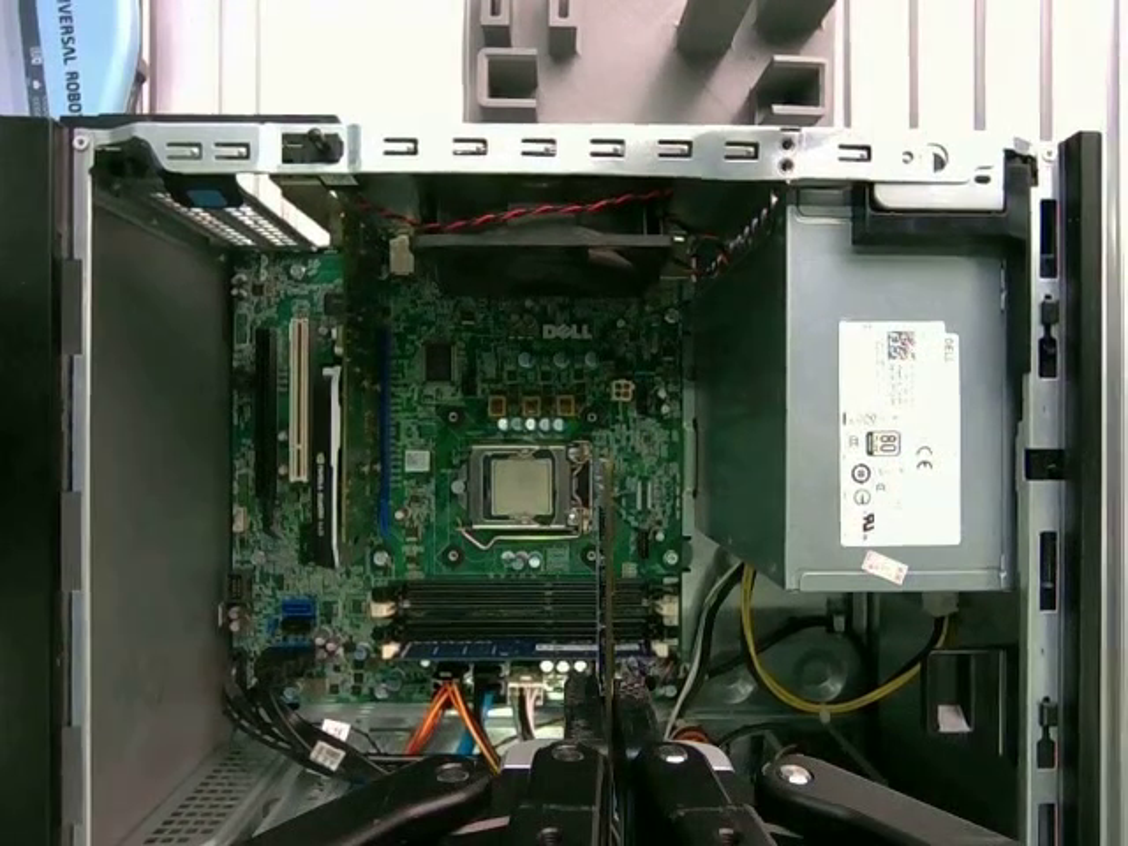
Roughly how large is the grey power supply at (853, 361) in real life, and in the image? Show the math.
Actual size ≈ 12.6 cm
Edge pixels: (853, 222), (853, 589)
Size in pixels = 589 − 222 = 367 px
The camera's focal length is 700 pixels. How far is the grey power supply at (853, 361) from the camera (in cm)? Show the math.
Distance from the camera = focal length × actual size ÷ size in pixels = 700 × 12.6 ÷ 367 = 24.0 cm
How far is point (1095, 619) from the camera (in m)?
0.226
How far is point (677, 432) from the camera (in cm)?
38.1
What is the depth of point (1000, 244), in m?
0.238
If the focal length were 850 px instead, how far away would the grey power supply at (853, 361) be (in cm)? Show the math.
Distance from the camera = focal length × actual size ÷ size in pixels = 850 × 12.6 ÷ 367 = 29.2 cm
